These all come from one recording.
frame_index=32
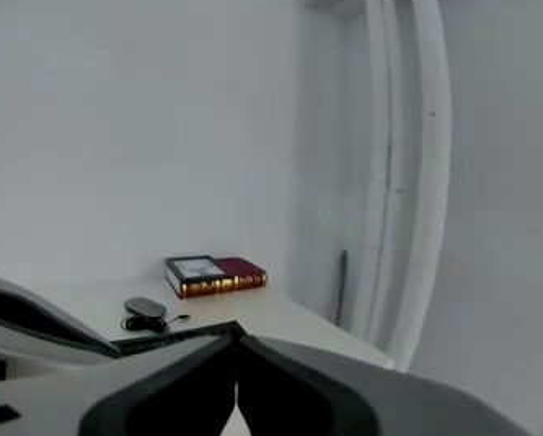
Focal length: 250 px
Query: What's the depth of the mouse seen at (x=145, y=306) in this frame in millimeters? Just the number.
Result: 509
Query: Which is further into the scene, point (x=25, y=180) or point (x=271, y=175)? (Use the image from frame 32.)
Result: point (x=271, y=175)
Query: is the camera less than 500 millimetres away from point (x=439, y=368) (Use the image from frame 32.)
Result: No.
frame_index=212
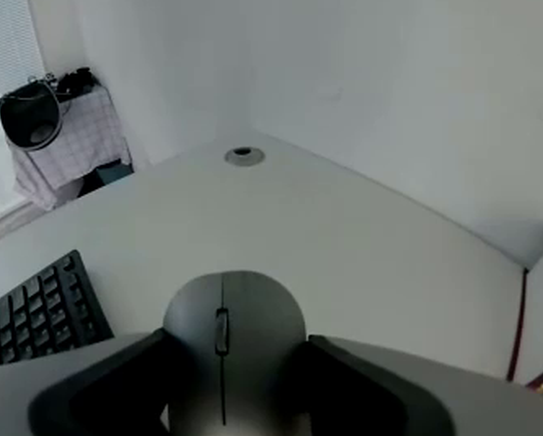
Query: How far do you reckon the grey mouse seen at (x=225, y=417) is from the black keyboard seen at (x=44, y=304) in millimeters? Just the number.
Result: 205
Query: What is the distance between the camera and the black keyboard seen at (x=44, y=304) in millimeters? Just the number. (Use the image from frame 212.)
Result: 157
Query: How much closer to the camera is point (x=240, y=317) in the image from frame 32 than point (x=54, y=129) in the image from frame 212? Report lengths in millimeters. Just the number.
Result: 357
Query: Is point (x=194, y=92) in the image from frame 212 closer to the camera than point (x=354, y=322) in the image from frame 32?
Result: Yes.
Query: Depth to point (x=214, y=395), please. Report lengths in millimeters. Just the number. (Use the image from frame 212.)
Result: 68
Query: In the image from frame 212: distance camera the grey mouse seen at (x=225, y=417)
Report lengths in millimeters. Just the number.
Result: 66
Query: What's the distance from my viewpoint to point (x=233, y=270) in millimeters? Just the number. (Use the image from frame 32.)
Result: 734
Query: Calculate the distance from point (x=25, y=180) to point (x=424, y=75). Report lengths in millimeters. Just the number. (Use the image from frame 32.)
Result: 1193
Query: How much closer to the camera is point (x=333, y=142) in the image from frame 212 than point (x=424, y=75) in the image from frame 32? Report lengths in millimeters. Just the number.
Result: 277
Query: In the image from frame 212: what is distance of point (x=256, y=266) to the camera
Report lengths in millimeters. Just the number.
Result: 230
